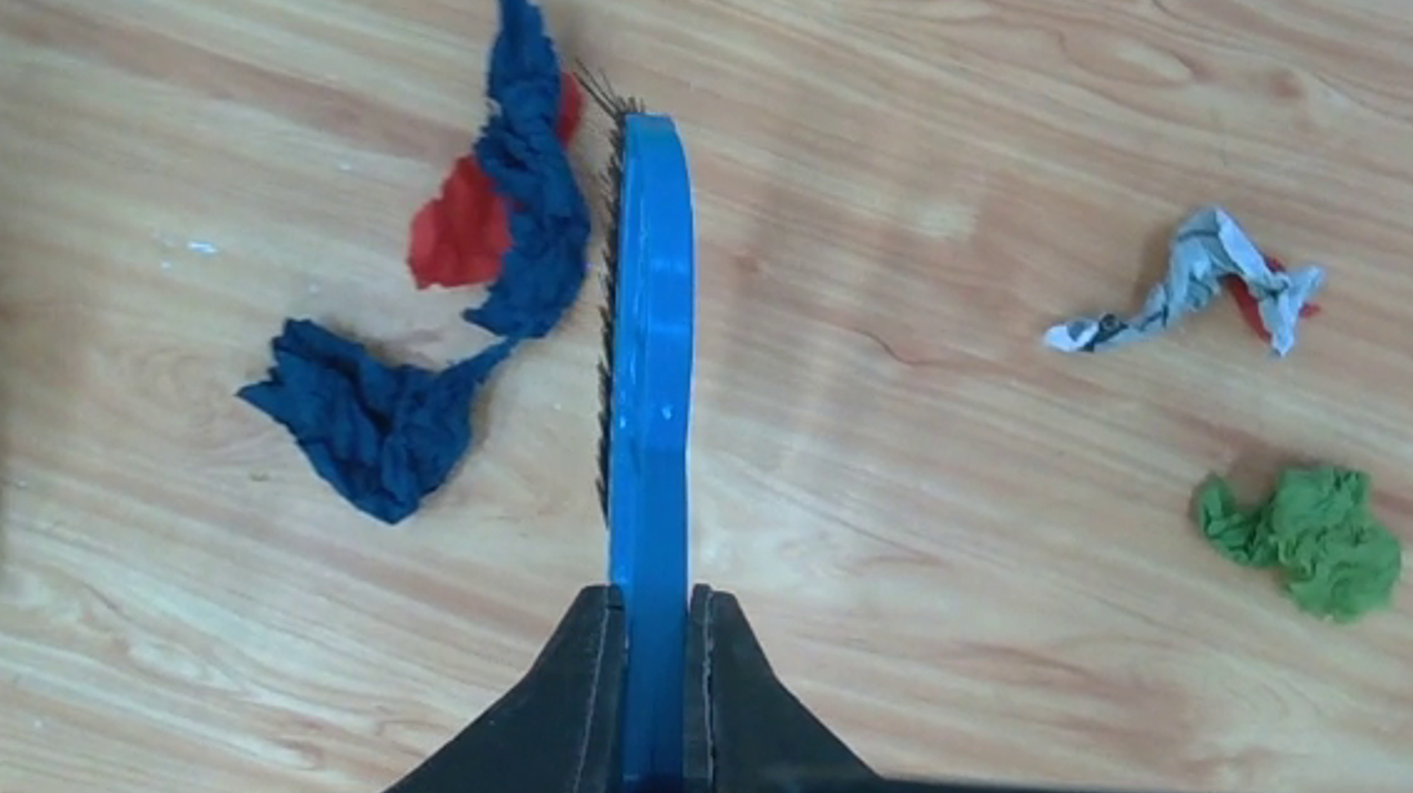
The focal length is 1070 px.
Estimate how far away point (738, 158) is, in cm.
34.3
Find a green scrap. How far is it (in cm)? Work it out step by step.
Pixel: (1312, 539)
Edges: (1209, 543), (1399, 543)
Size in the image = 1399 - 1209 = 190 px
Actual size ≈ 6.2 cm
Distance = focal length * actual size / size in the image = 1070 * 6.2 / 190 = 34.9 cm
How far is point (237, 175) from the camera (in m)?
0.34
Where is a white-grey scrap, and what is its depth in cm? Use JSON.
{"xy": [1189, 278], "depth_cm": 33.0}
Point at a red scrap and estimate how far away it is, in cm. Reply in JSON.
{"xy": [459, 228], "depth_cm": 33.5}
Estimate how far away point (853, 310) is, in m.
0.35
